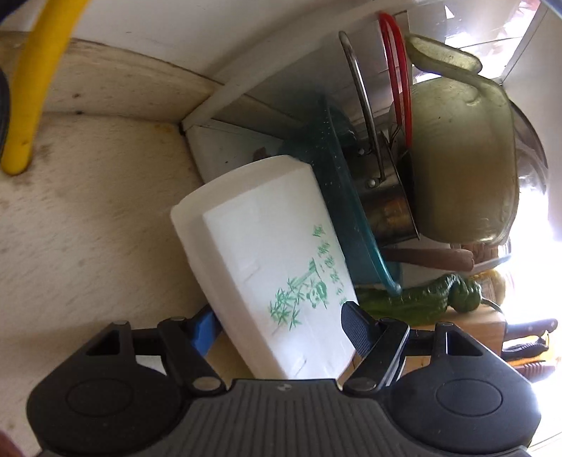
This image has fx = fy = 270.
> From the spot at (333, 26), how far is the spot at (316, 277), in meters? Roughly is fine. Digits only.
0.15
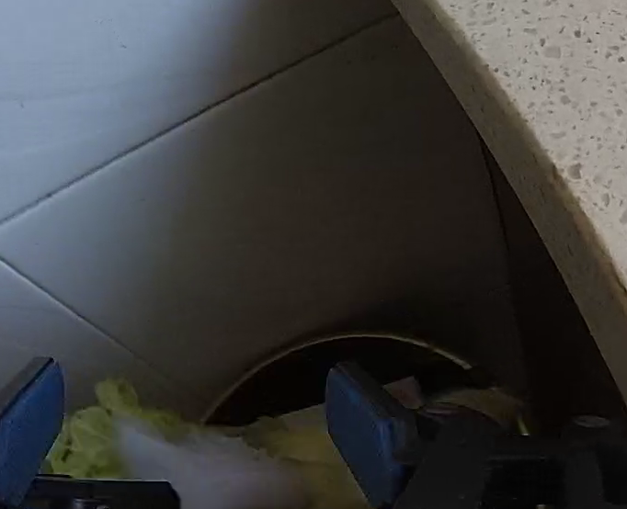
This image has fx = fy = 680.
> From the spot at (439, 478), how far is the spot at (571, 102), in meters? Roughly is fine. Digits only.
0.07
